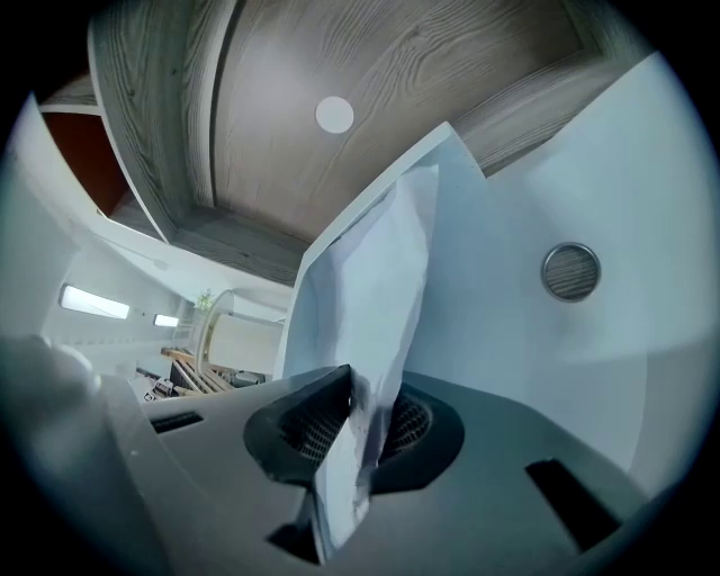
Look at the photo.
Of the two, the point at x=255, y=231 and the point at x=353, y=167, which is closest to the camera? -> point at x=353, y=167
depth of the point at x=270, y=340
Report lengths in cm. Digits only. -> 86.1
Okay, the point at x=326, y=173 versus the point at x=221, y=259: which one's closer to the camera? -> point at x=326, y=173
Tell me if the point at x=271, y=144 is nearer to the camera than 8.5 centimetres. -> no
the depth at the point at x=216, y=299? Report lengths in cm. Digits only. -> 77.2
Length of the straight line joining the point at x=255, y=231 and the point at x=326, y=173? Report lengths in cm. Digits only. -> 23.5
